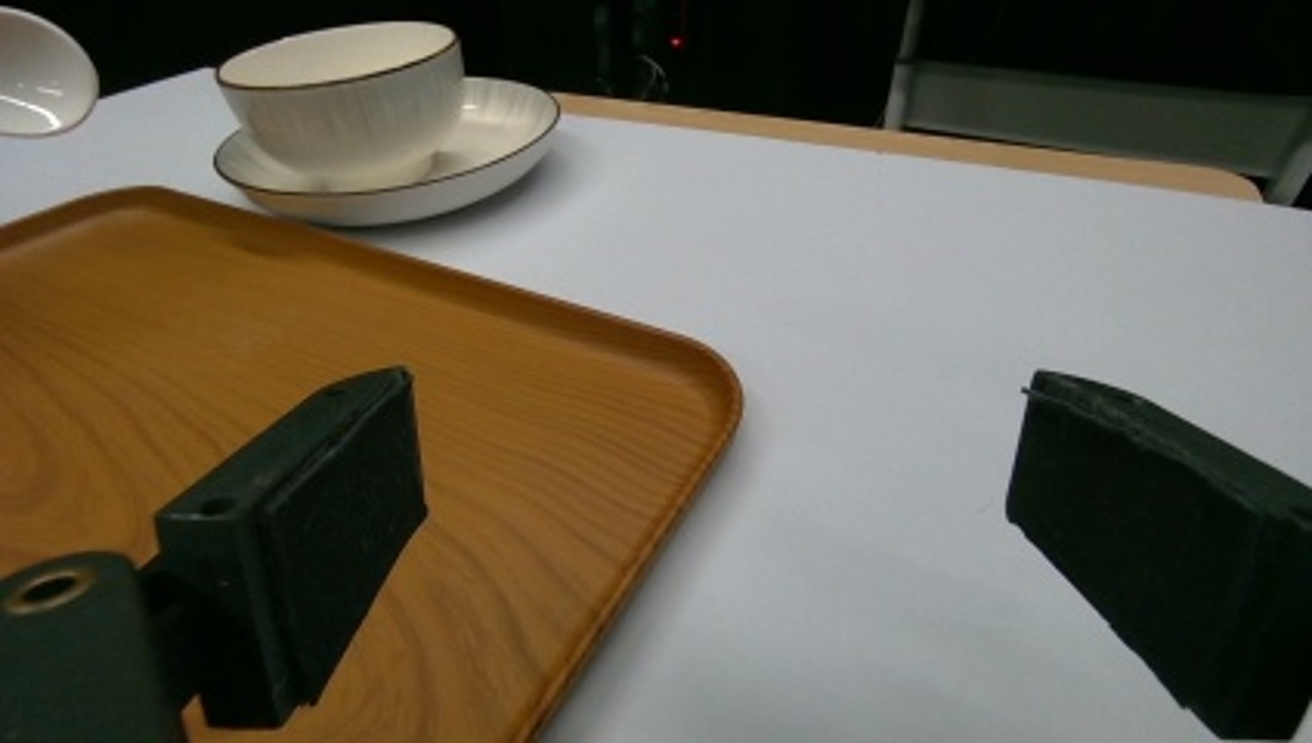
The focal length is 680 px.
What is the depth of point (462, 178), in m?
0.32
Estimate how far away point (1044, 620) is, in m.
0.17
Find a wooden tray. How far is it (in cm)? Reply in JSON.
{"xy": [190, 308], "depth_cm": 28.0}
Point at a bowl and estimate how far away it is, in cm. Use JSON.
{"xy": [345, 97], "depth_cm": 30.1}
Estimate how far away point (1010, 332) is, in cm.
25.8
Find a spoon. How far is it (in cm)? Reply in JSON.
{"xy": [66, 78], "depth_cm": 26.5}
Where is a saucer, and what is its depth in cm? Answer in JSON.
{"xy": [481, 140], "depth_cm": 39.4}
